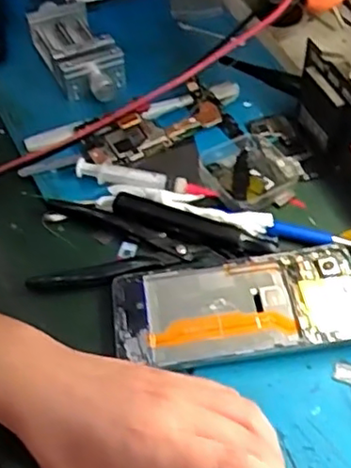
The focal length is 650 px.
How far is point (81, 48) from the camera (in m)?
0.572
